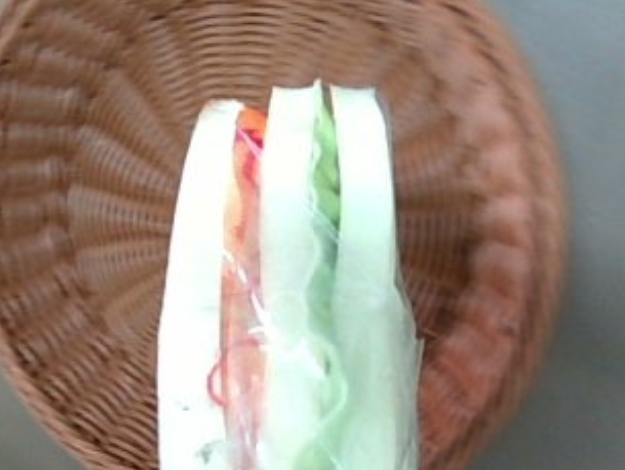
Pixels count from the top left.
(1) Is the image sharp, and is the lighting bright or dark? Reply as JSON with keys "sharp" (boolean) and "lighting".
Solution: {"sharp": false, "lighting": "bright"}
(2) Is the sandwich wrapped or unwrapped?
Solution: Wrapped in clear plastic
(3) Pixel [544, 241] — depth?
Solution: 320 mm
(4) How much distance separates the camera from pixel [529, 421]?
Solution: 386 mm
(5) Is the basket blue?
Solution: No, it's brown.
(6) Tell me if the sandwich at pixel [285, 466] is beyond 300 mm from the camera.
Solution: no
